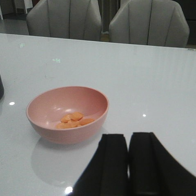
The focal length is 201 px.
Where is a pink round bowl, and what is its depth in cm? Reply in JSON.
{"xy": [67, 113], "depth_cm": 39.2}
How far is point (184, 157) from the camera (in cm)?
33.0
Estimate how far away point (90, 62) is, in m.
0.68
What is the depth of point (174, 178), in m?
0.08
